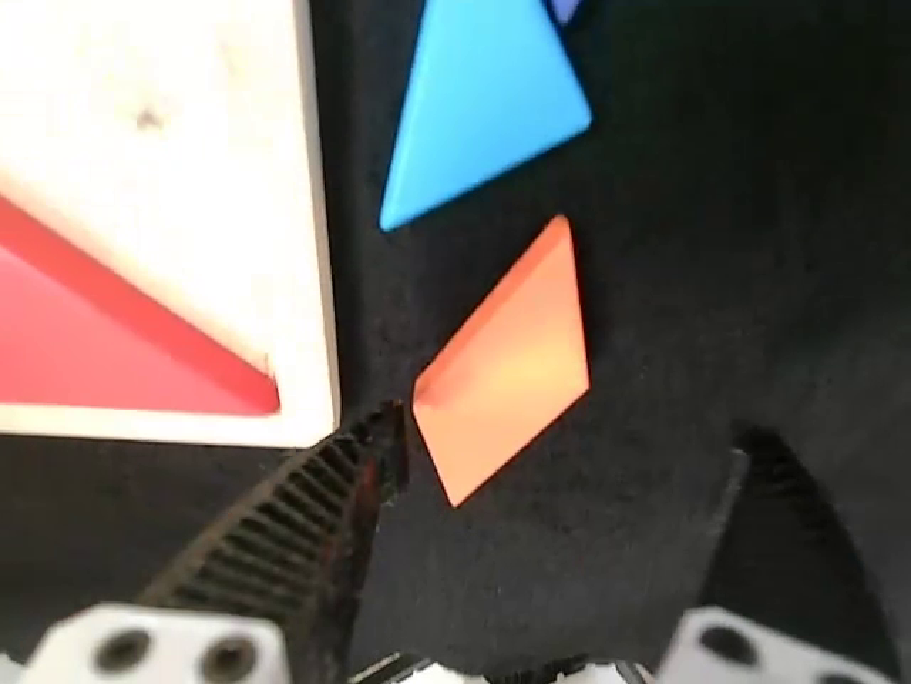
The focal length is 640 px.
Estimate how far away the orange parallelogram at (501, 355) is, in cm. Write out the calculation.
True span ≈ 2.6 cm
Edge pixels: (464, 324), (565, 409)
Span in the image = sqrt((565 - 464)^2 + (409 - 324)^2) = 132 px
Distance = focal length * true span / span in the image = 640 * 2.6 / 132 = 12.6 cm
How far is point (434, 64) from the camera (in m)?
0.084
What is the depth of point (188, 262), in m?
0.113
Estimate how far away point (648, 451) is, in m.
0.149
